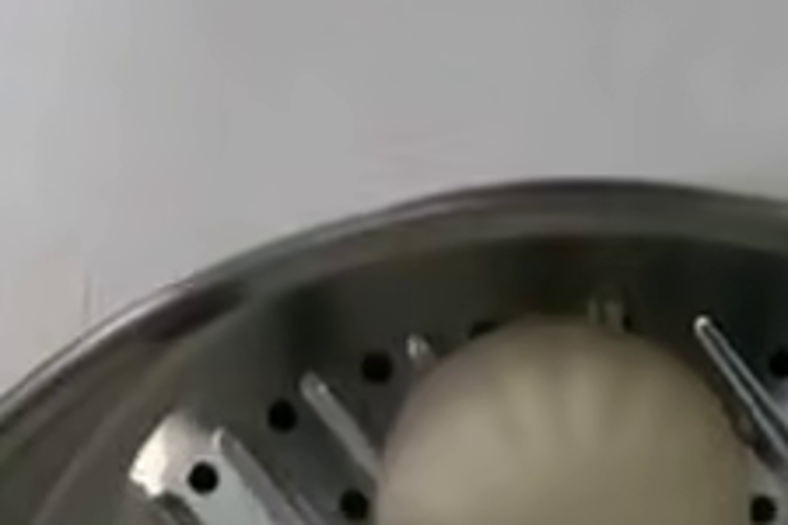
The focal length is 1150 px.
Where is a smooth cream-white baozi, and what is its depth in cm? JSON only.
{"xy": [562, 512], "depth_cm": 20.6}
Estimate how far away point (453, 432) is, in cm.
21.5
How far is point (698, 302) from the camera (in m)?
0.244
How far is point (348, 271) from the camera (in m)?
0.242
